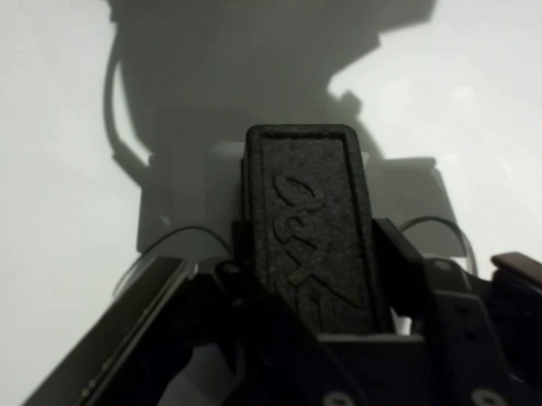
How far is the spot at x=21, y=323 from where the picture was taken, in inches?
7.1
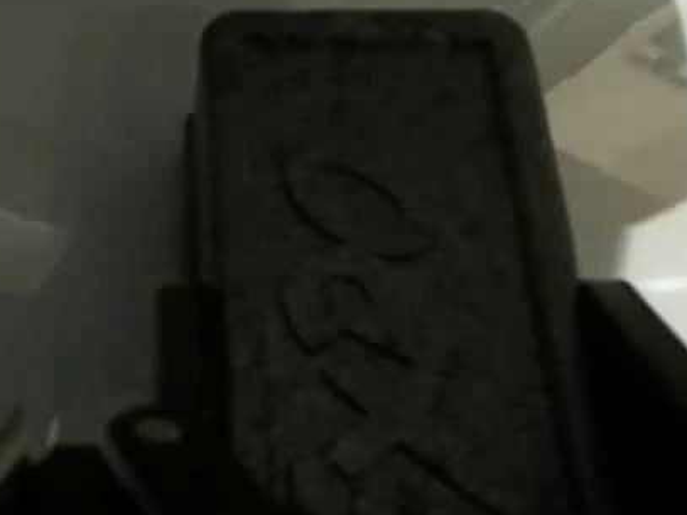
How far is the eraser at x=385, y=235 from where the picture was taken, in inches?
6.4
